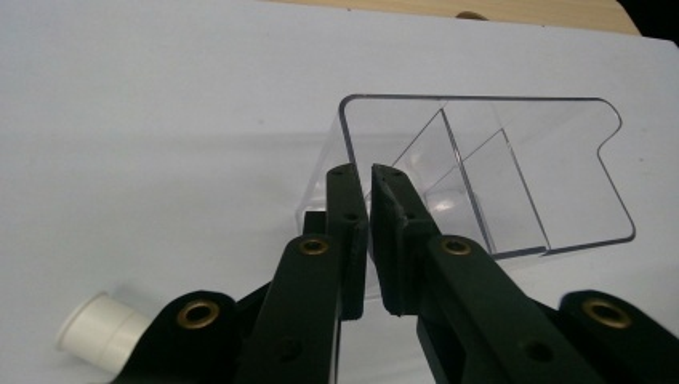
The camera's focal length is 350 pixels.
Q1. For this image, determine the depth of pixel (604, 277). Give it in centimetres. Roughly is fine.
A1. 24 cm from the camera.

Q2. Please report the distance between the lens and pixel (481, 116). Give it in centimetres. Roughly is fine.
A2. Maybe 14 cm.

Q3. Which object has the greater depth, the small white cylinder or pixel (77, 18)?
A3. I'd go with pixel (77, 18).

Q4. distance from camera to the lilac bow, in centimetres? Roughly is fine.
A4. This photo doesn't show any lilac bow.

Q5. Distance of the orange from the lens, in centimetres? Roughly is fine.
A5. This photo doesn't show any orange.

